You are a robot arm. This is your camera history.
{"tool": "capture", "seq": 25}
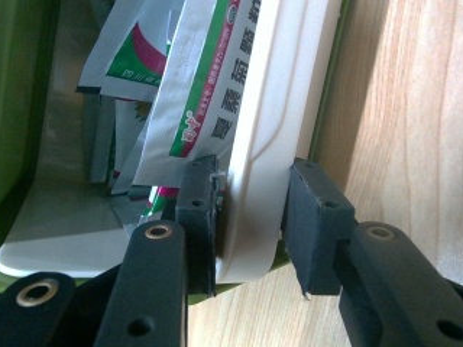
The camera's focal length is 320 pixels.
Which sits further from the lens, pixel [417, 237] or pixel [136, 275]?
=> pixel [417, 237]
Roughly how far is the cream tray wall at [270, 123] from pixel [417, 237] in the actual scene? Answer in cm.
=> 6.4
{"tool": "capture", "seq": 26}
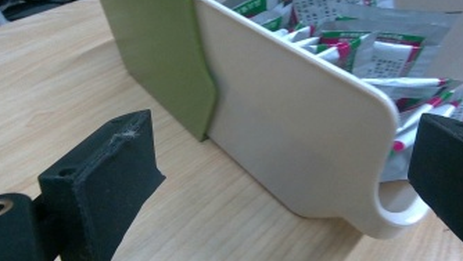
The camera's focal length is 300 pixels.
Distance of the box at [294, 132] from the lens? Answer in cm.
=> 12.8
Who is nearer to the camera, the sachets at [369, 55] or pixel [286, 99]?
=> pixel [286, 99]
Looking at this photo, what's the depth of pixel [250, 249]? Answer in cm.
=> 17.0
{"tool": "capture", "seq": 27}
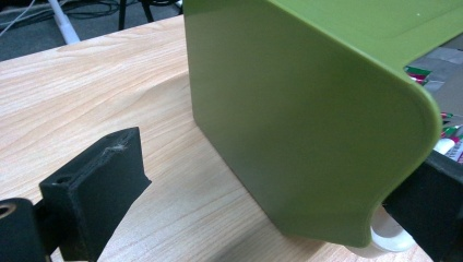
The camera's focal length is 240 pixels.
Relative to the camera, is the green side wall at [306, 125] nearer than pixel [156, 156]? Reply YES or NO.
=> YES.
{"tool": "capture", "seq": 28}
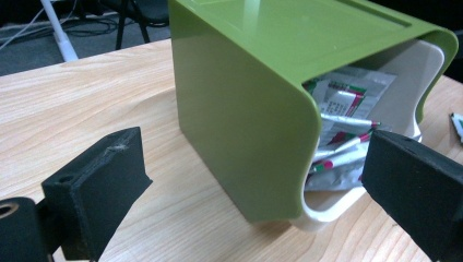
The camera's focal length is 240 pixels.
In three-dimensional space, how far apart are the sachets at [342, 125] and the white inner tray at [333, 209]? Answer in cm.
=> 6.4
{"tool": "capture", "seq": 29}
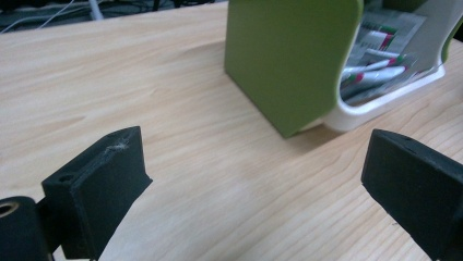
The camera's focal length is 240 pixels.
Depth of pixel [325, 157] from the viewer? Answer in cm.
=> 20.9
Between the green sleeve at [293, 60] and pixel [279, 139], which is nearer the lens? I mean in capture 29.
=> green sleeve at [293, 60]
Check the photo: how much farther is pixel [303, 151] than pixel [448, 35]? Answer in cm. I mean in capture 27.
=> 2.7
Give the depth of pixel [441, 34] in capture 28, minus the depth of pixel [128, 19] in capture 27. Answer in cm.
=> -135.8
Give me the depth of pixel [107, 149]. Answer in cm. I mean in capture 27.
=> 7.4
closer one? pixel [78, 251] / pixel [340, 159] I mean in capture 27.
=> pixel [78, 251]
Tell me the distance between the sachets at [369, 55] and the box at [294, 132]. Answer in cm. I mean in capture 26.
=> 8.1
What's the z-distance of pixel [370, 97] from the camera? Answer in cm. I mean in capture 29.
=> 16.9
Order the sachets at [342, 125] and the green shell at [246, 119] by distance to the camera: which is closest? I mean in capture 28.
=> green shell
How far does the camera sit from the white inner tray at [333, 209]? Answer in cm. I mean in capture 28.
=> 12.9
